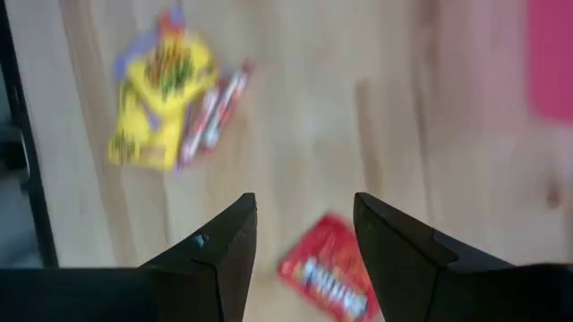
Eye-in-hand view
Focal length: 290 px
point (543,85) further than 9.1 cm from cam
yes

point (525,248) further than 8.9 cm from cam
yes

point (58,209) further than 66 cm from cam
no

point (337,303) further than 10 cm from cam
yes

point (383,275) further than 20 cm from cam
no

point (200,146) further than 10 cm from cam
yes

